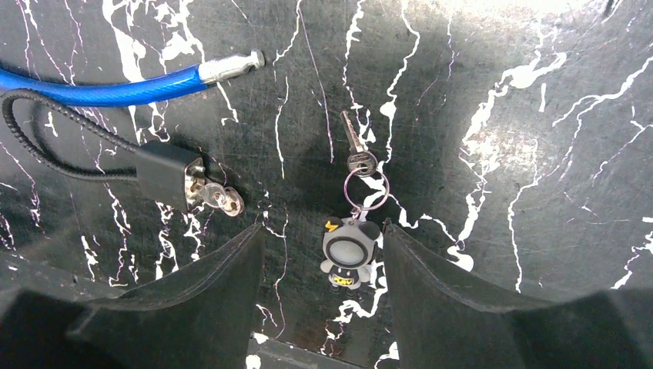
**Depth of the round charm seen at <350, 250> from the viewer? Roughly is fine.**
roughly 17 centimeters

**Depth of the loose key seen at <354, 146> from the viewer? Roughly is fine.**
roughly 17 centimeters

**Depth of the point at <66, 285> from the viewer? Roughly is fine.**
roughly 29 centimeters

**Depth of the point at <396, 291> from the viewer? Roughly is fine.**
roughly 12 centimeters

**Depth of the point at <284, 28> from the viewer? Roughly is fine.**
roughly 15 centimeters

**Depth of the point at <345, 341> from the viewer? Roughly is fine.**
roughly 23 centimeters

